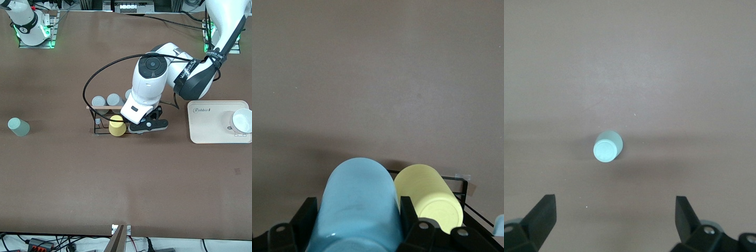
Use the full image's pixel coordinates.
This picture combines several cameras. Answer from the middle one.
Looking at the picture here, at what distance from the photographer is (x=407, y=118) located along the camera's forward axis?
376 mm

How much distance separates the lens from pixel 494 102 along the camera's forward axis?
15.46 inches

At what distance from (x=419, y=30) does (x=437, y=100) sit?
0.130m

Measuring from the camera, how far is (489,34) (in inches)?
15.14

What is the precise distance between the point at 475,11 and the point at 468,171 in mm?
299

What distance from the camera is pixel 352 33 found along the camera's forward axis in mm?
358

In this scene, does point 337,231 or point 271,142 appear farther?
point 271,142

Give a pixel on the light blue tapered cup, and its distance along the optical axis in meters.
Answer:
(359, 204), 0.134 meters

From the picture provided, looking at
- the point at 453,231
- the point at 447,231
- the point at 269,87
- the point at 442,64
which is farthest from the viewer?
the point at 442,64

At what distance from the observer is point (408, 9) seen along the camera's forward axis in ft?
1.202

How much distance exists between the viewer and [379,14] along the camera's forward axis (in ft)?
1.184

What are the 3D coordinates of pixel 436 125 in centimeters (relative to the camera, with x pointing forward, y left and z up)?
(38.3, -10.9, 0.1)

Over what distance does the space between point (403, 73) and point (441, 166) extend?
0.614ft

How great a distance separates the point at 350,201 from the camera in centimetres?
13.9

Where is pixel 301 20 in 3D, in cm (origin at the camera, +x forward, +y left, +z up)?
(34.8, 13.3, 18.3)

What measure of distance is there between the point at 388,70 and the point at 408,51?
2.00 inches

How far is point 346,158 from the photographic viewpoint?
36.8cm
